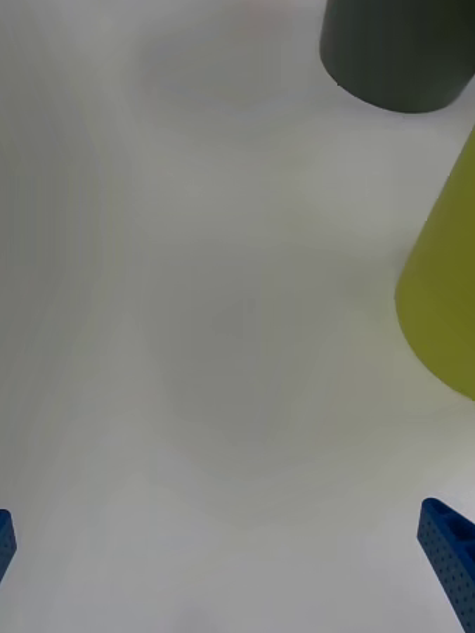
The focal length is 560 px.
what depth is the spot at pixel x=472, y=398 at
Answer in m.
0.423 m
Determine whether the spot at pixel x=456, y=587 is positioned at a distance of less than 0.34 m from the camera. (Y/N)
Y
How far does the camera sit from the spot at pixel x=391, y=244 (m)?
0.487 m
